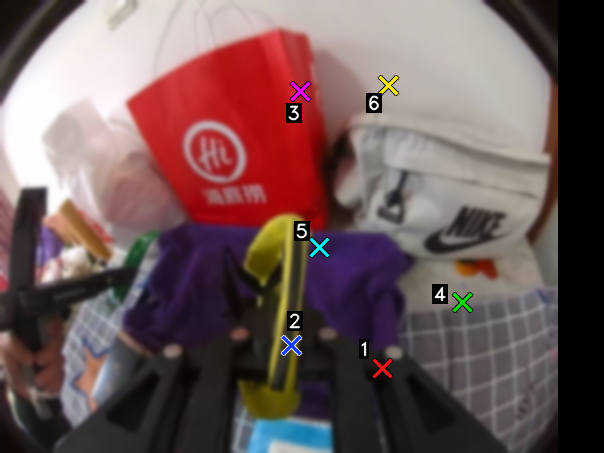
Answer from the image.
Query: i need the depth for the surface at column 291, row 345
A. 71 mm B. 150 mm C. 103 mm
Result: A. 71 mm
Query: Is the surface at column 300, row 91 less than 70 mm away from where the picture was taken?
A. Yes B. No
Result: B. No
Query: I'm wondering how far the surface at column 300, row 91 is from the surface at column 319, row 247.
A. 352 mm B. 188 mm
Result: B. 188 mm
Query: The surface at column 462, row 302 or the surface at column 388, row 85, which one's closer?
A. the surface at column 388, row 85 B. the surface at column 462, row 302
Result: B. the surface at column 462, row 302
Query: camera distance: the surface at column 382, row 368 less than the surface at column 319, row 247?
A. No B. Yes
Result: B. Yes
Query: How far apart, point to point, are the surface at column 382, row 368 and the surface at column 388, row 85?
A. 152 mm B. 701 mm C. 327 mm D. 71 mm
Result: C. 327 mm
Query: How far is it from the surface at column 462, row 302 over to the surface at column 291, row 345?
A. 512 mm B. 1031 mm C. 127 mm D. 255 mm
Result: D. 255 mm
